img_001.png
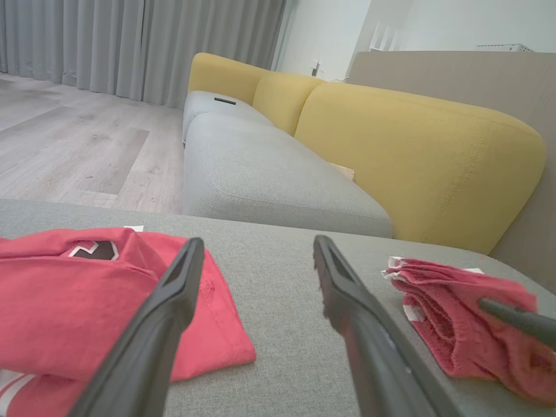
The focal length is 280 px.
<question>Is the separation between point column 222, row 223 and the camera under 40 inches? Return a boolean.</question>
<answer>true</answer>
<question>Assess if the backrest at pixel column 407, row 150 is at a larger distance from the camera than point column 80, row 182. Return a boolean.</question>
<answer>false</answer>
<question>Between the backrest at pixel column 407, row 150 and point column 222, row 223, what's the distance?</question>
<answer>~27.0 inches</answer>
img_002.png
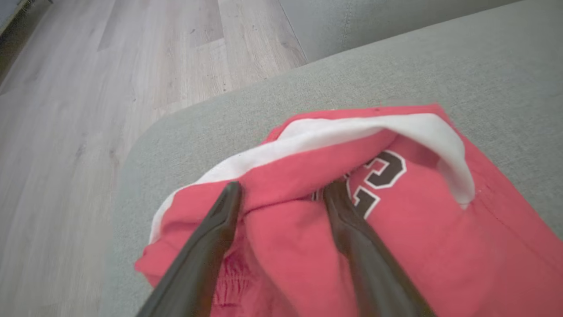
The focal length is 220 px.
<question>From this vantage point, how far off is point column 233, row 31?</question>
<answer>~37.9 inches</answer>
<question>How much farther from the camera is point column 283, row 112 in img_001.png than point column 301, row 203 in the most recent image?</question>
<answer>71.2 inches</answer>
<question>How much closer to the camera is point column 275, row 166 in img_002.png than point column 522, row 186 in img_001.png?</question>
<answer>27.1 inches</answer>
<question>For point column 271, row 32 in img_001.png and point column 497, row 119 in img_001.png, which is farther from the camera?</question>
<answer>point column 271, row 32 in img_001.png</answer>
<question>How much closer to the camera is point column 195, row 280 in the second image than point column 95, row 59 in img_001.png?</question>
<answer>114.6 inches</answer>
